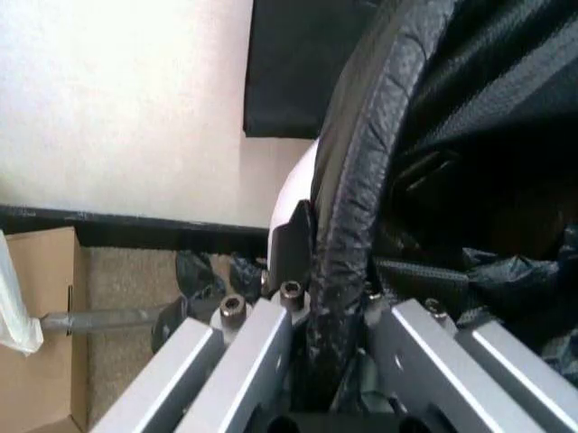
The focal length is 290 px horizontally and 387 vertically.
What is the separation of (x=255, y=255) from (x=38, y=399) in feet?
0.98

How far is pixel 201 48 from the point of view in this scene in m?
0.29

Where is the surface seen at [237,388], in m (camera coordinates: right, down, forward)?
(-0.011, 0.027, 0.062)

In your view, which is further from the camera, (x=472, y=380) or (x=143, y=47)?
(x=143, y=47)

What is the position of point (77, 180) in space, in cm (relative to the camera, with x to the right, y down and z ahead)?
(-27.1, -3.7, 37.5)

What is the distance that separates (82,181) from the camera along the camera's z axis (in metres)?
0.38

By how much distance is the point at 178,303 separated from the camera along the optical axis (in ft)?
1.29

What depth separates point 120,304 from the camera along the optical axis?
0.41 meters

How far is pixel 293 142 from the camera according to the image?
38.5 cm

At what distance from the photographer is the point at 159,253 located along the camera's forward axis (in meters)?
0.47

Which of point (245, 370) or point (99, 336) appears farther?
point (99, 336)

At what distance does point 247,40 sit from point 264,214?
0.689 feet

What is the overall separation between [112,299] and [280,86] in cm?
32.9

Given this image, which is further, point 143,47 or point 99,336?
point 99,336

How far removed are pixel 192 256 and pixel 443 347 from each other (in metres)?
0.45

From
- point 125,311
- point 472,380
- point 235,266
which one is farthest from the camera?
point 235,266

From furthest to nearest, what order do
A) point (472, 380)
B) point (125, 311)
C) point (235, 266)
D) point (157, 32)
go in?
point (235, 266) > point (125, 311) > point (157, 32) > point (472, 380)

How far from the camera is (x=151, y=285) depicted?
439 millimetres

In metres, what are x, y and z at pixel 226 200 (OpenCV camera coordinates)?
(-0.089, -0.020, 0.432)

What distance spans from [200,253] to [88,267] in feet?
0.53

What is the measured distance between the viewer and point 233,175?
15.95 inches

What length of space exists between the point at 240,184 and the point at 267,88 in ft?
0.47

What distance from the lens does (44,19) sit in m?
0.26
